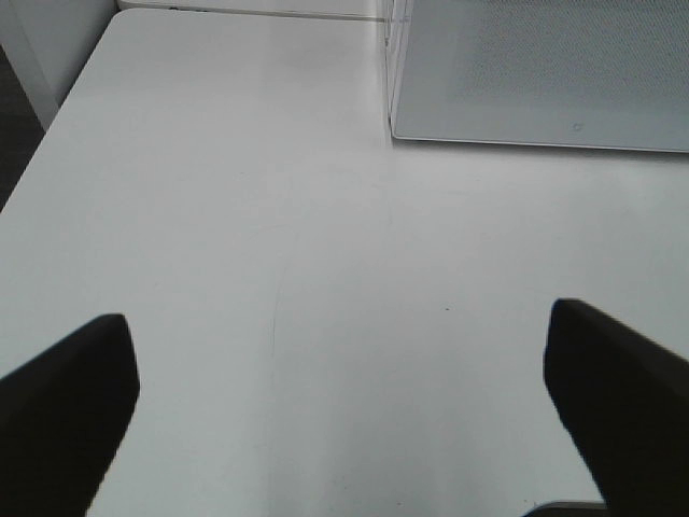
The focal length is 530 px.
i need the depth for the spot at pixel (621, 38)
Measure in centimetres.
I'd say 43.9 centimetres.
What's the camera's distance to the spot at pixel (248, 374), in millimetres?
376 millimetres.
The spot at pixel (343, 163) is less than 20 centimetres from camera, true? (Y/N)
N
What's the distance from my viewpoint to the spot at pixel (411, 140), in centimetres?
The camera is 54.2 centimetres from the spot at pixel (411, 140).
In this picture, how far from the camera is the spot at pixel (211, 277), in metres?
Roughly 0.428 metres from the viewpoint.
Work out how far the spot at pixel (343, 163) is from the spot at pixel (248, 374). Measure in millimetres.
Best guess: 232 millimetres.
